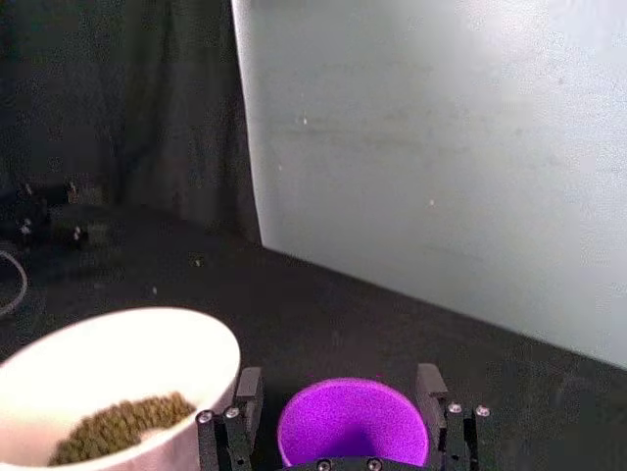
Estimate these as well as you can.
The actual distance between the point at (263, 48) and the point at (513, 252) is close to 713 millimeters.
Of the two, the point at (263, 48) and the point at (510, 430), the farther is the point at (263, 48).
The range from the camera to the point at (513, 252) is 656 millimeters.
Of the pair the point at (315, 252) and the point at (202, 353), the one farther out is the point at (315, 252).
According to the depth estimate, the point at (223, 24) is 858 millimeters from the camera.
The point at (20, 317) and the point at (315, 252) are 646 millimeters apart.
